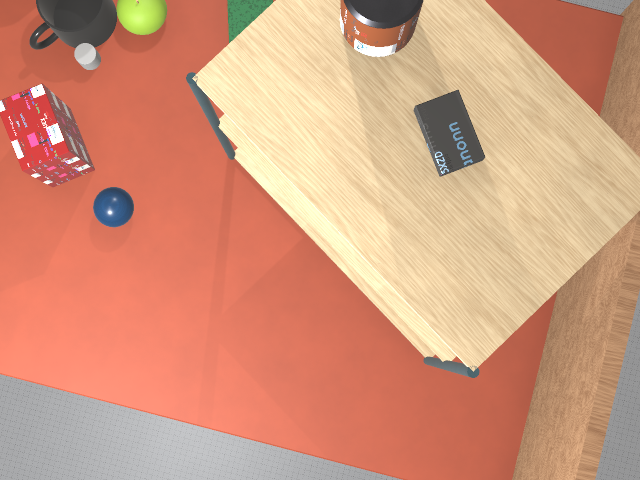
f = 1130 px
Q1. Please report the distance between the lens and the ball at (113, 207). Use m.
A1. About 1.51 meters

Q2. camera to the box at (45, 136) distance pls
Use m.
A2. About 1.41 meters

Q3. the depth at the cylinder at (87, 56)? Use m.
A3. About 1.55 meters

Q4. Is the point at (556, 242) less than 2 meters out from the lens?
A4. Yes

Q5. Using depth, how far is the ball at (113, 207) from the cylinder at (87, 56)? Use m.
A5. About 0.21 meters

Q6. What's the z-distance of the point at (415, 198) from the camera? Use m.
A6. About 1.09 meters

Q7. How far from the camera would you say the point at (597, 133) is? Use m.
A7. About 1.09 meters

